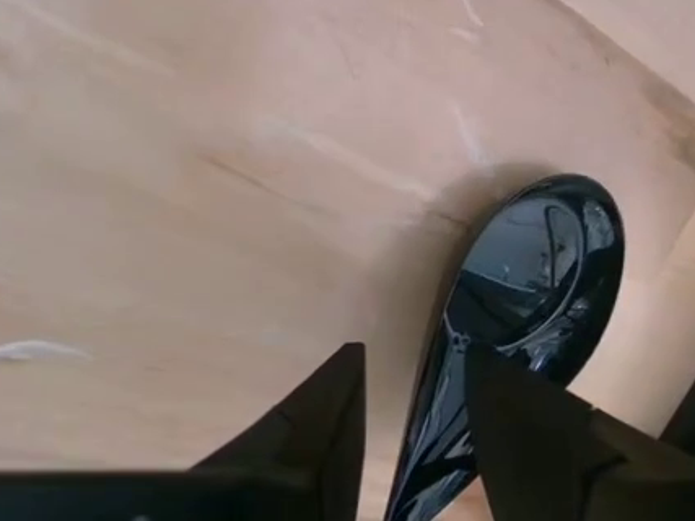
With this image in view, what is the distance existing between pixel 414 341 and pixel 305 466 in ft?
0.23

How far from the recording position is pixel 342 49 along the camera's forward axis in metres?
0.10

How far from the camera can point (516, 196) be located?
0.393 feet

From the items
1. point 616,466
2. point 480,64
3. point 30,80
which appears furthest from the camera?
point 480,64

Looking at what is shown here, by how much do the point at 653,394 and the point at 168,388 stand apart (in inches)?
5.73

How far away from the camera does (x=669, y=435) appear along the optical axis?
169mm

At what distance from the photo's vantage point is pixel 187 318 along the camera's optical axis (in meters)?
0.11

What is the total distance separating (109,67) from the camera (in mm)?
91

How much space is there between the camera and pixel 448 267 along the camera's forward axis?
0.12 metres

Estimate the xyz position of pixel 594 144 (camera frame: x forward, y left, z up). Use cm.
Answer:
(12.6, -6.0, 2.8)

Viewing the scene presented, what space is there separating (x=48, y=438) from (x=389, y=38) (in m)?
0.10

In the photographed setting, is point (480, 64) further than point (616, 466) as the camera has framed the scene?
Yes

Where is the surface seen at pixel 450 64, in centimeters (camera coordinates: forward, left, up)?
(10.9, -2.1, 4.0)

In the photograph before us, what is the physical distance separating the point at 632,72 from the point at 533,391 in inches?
3.43

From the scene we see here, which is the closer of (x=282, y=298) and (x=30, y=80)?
(x=30, y=80)

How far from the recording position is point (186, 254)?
0.343 ft

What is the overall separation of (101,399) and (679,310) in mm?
158

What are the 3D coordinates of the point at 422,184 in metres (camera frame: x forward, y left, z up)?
(0.115, -0.016, 0.016)

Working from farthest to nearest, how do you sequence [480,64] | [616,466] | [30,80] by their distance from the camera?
[480,64]
[30,80]
[616,466]

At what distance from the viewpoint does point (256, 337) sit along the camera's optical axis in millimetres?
114

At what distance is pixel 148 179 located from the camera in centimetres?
9.8

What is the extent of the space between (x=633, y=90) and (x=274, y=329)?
102mm

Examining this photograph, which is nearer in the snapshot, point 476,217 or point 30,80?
point 30,80
